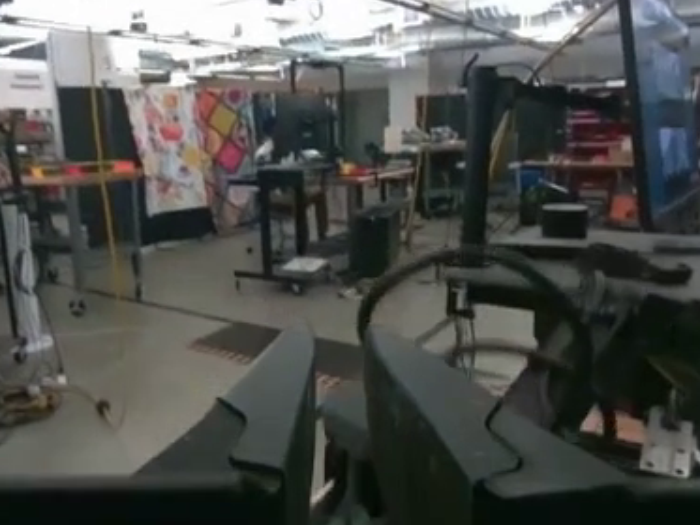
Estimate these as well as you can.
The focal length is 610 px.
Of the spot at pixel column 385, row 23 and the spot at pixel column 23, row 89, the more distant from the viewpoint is the spot at pixel column 385, row 23.
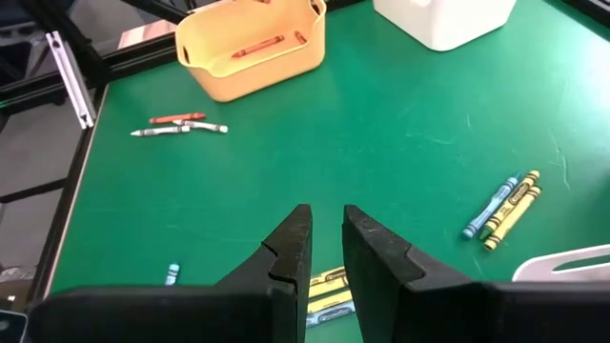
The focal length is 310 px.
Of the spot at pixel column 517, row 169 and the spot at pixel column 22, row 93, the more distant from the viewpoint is the spot at pixel column 22, row 93.
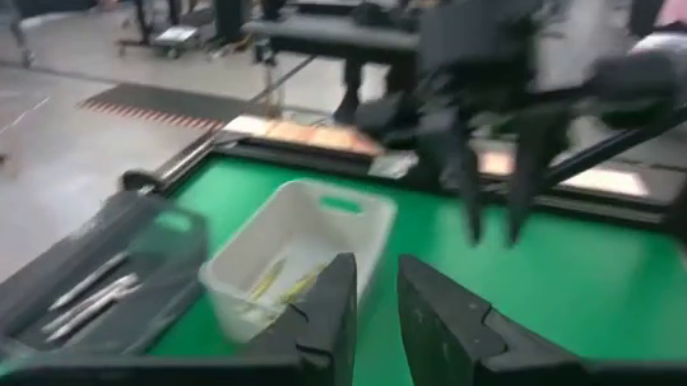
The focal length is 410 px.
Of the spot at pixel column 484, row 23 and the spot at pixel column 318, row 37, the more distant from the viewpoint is the spot at pixel column 318, row 37.
